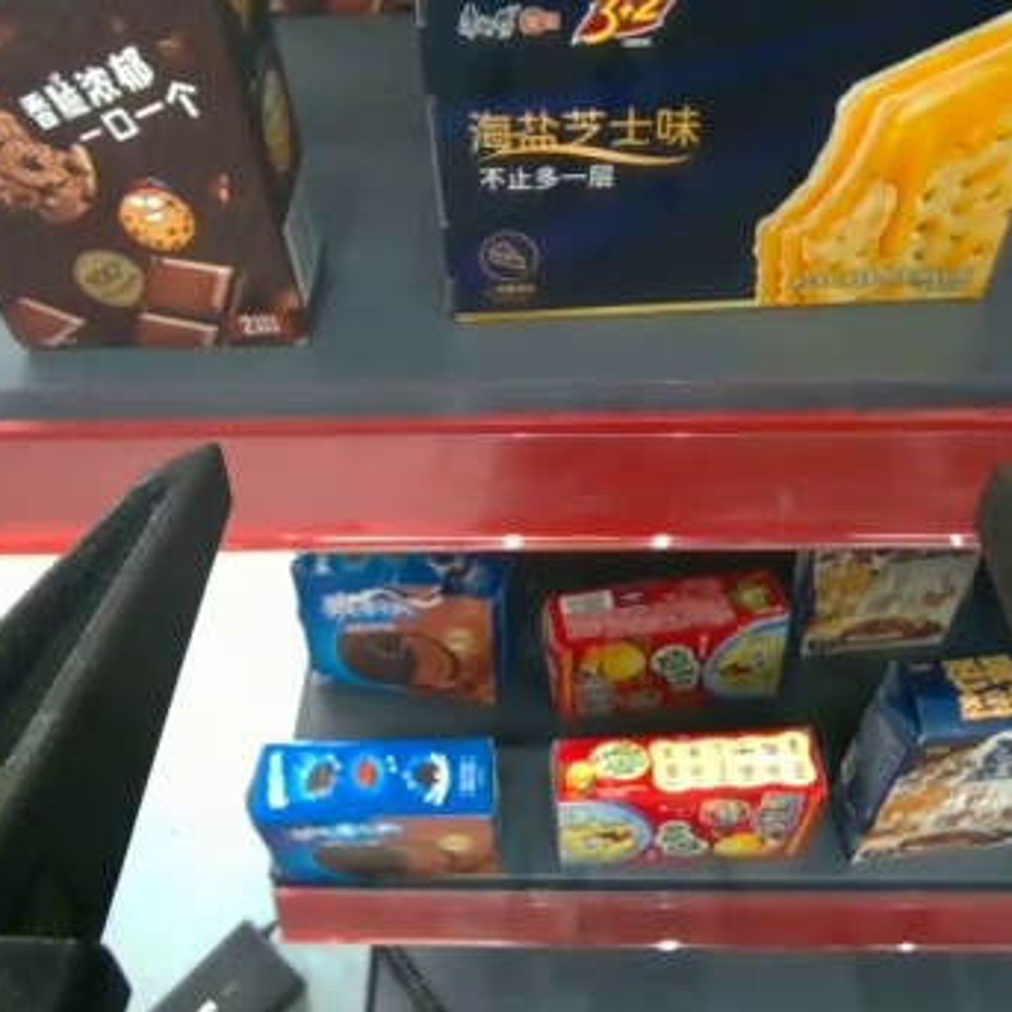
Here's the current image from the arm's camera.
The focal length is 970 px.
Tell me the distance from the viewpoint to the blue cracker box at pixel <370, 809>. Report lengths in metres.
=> 0.506 metres
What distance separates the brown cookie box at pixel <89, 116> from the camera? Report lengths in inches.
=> 8.9 inches
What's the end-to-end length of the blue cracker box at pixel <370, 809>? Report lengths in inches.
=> 5.0 inches
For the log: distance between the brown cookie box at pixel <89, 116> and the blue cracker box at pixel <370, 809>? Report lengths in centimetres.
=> 37.1 centimetres
